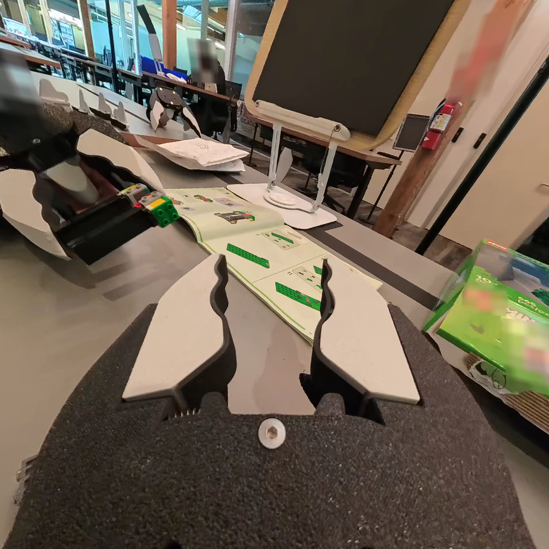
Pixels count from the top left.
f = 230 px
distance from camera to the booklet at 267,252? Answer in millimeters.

about 328 mm

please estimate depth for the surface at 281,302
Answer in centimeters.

about 24.9 cm

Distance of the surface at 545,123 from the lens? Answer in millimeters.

about 2330 mm

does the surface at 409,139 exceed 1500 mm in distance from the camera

yes

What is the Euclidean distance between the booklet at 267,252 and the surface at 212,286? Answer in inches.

about 9.2 in

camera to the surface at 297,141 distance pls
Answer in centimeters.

about 197.6 cm

